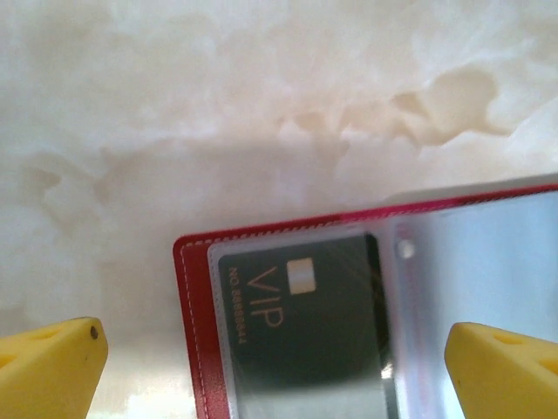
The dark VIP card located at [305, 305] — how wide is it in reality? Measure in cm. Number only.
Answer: 5.4
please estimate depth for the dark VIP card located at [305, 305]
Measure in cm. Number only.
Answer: 11.6
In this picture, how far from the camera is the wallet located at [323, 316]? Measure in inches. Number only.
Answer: 4.6
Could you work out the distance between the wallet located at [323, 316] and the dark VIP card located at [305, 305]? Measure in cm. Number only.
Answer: 0.7
